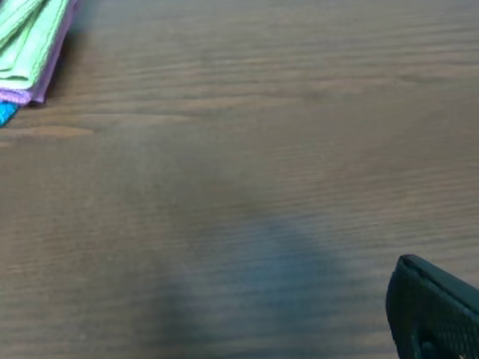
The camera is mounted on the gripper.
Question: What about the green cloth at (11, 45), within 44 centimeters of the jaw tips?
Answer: Yes

